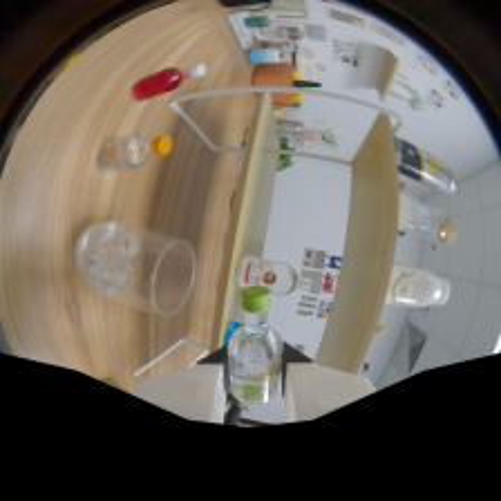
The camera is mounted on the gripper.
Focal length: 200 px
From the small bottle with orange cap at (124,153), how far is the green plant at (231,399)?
31.6 cm.
